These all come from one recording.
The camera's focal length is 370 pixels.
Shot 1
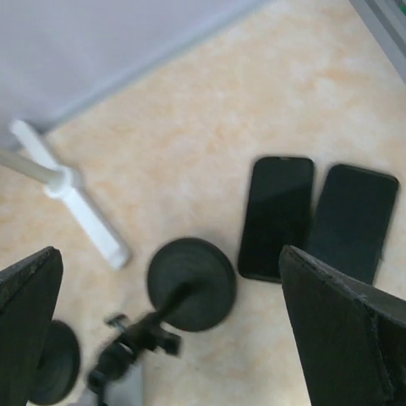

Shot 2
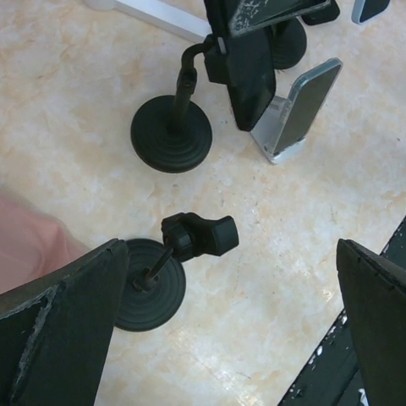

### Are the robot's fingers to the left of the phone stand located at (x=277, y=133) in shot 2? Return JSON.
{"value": true}

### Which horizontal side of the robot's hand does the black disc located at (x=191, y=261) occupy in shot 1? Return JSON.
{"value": "right"}

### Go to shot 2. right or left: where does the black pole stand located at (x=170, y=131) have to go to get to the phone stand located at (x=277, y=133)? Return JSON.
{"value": "right"}

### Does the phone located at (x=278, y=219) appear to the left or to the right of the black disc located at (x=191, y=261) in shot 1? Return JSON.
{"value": "right"}

